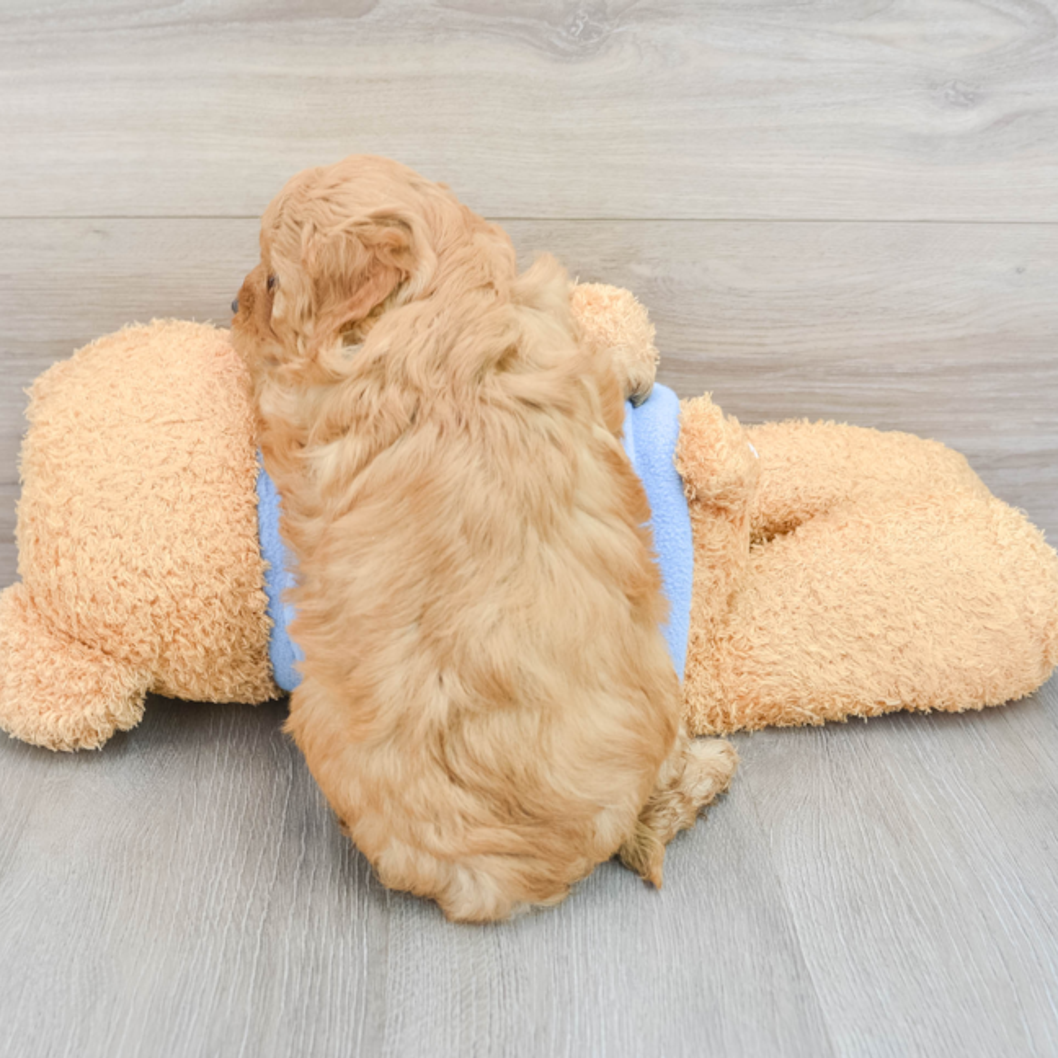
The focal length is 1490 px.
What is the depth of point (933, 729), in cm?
68.4
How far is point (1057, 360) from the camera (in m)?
0.74
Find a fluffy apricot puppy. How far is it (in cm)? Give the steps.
Position in the image: (461, 549)
Endpoints: (356, 157), (559, 895)
Size in pixels = √((559 - 356)² + (895 - 157)²) = 765 px
True size ≈ 27.9 cm
Distance = focal length · true size / size in pixels = 1490 · 27.9 / 765 = 54.3 cm
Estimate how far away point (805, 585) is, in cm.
68.1
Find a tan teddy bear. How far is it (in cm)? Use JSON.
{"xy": [766, 555], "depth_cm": 69.6}
